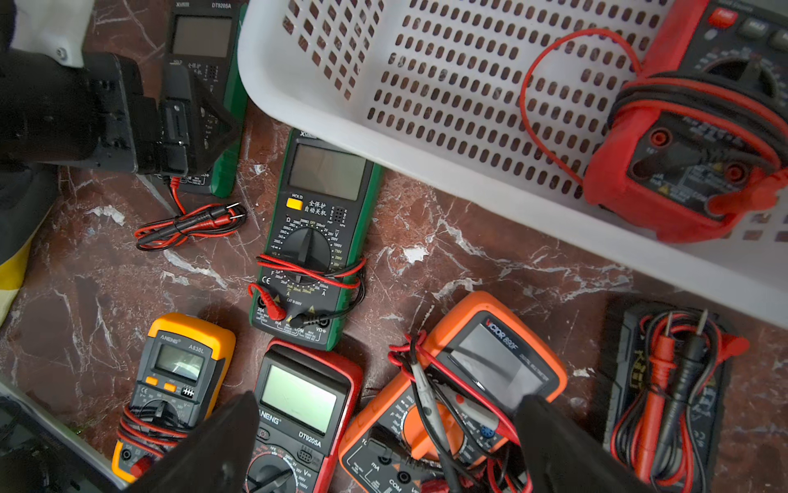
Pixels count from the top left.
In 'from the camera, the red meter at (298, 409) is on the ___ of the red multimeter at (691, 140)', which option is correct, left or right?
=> left
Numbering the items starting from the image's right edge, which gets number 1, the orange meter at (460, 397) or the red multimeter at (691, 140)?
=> the red multimeter
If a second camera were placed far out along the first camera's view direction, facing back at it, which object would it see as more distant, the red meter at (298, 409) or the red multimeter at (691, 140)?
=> the red multimeter
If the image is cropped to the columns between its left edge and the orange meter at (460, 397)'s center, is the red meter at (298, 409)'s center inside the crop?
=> yes
